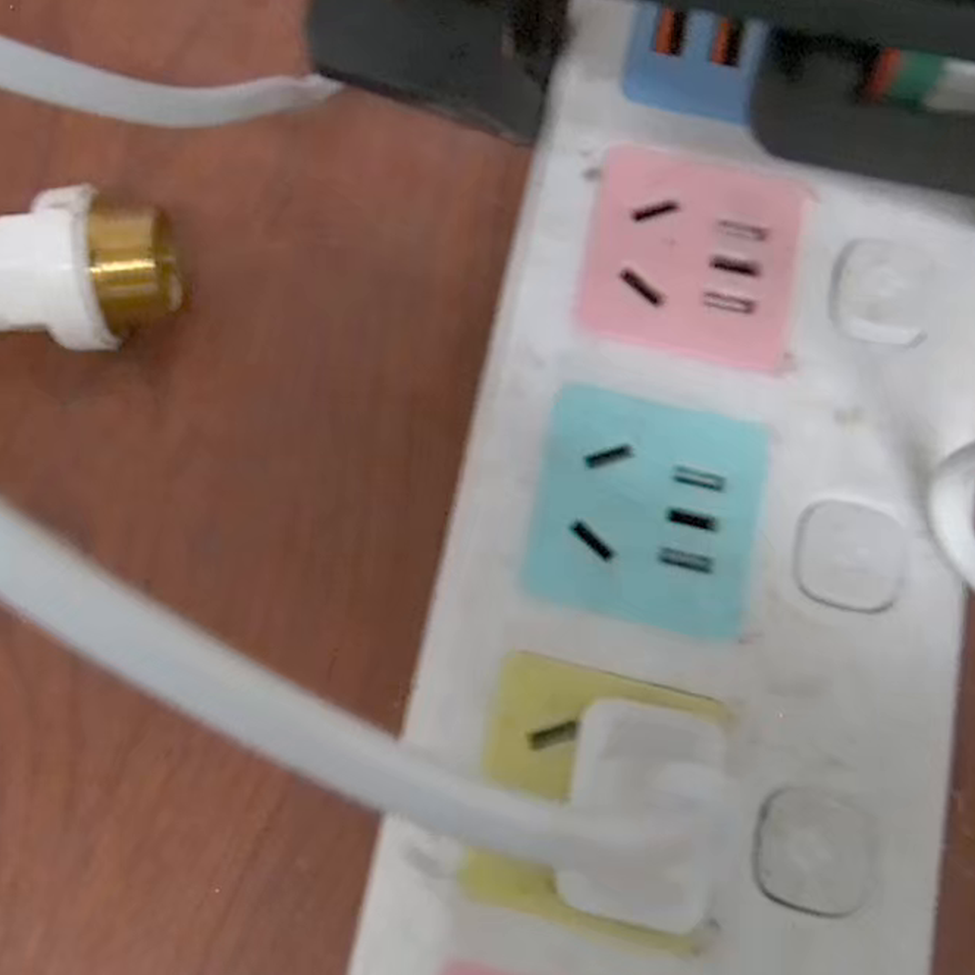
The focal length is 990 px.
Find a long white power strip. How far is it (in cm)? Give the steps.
Position in the image: (686, 546)
Edge pixels: (434, 595), (953, 713)
Apparent span = √((953 - 434)² + (713 - 595)²) = 532 px
Actual span ≈ 7.3 cm
Depth = focal length × actual span / apparent span = 990 × 7.3 / 532 = 13.6 cm
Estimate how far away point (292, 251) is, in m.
0.198
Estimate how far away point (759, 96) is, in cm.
10.2
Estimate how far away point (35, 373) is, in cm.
19.3
